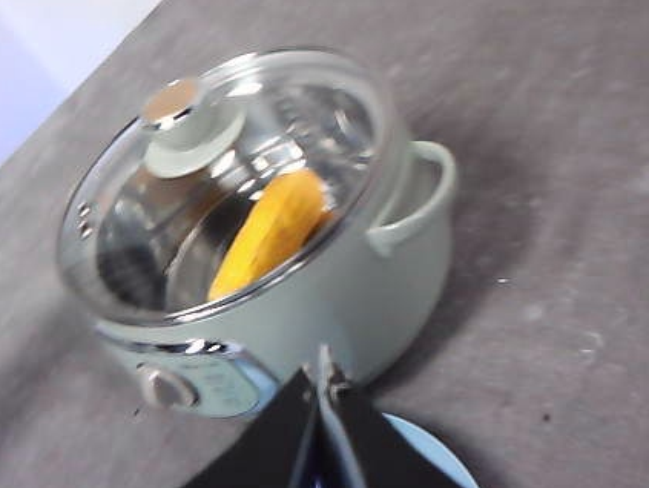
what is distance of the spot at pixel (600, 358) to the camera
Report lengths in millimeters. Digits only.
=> 399
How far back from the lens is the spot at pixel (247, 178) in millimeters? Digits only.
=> 530
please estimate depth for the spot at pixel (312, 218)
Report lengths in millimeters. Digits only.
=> 489
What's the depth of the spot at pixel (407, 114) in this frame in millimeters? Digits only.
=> 615
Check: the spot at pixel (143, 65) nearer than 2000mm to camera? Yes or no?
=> yes
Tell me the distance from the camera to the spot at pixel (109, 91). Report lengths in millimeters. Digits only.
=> 902
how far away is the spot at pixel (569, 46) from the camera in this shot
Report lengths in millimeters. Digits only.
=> 582
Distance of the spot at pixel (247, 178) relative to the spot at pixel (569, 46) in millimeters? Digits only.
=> 292
